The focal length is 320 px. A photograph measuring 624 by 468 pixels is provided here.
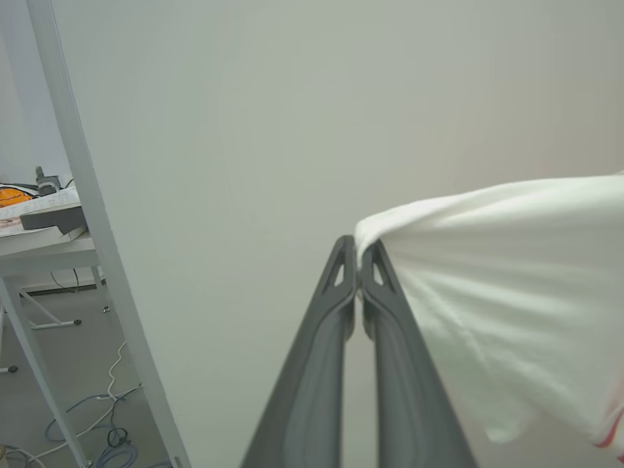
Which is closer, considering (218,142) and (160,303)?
(218,142)

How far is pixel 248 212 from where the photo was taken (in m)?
0.327

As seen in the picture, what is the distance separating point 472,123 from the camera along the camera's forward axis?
0.967 ft

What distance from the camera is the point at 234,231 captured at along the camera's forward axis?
0.337 metres

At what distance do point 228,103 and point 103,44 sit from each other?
0.386 ft

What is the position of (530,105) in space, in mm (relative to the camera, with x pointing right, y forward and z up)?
(220, 291, 130)

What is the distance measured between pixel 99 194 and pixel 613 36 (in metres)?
0.548

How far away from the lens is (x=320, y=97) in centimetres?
28.5

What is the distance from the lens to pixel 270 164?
306mm

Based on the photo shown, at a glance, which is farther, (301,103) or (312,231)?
(312,231)

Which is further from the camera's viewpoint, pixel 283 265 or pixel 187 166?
pixel 283 265

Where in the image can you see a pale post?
(79, 162)

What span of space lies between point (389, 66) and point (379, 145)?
7.1 cm

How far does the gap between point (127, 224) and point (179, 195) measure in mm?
66

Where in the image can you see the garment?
(548,292)

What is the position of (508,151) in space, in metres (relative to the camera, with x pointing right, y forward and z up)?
(0.204, 0.306, 0.086)

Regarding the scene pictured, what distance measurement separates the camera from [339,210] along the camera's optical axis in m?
0.322

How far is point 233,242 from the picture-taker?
0.343m

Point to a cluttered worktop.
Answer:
(8, 250)

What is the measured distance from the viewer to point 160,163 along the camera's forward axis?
305 mm
